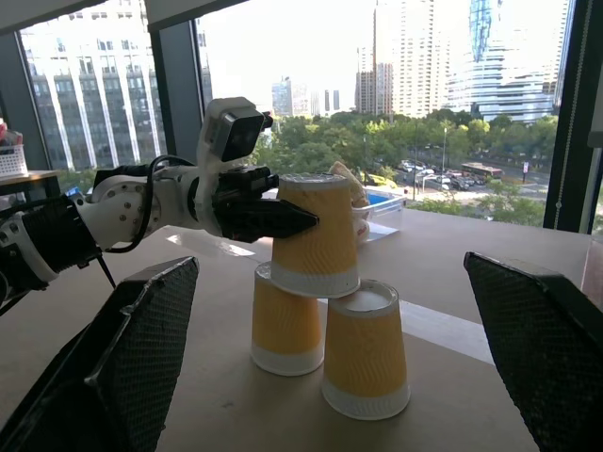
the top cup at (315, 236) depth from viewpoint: 279 mm
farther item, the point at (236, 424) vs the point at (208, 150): The point at (208, 150)
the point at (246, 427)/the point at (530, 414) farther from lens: The point at (246, 427)
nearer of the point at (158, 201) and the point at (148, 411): The point at (148, 411)
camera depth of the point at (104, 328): 65 mm
